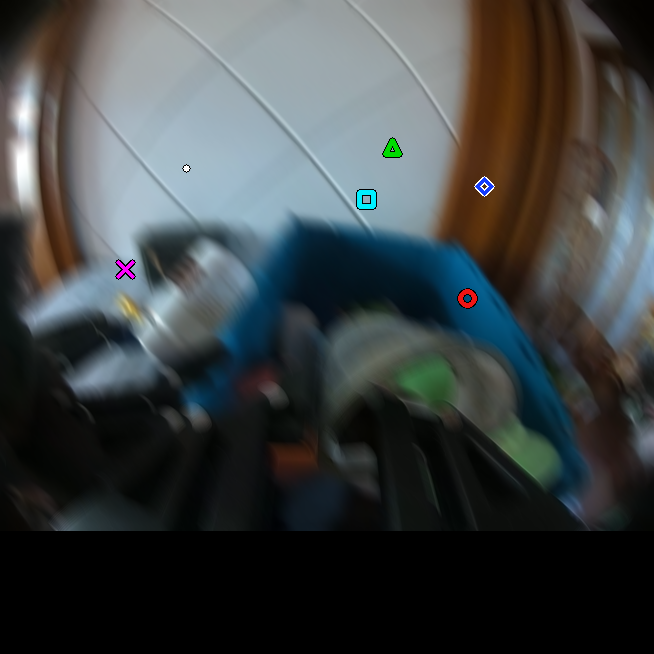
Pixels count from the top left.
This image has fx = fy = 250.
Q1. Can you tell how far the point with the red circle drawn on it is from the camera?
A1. ~427 millimeters.

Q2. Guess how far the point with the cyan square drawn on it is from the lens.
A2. ~719 millimeters.

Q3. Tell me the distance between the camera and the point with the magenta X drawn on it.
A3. ~755 millimeters.

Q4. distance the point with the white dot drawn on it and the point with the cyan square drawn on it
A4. ~564 millimeters.

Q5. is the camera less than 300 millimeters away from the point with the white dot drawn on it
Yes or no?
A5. No.

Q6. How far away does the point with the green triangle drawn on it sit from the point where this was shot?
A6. ~635 millimeters.

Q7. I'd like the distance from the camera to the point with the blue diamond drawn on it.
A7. ~580 millimeters.

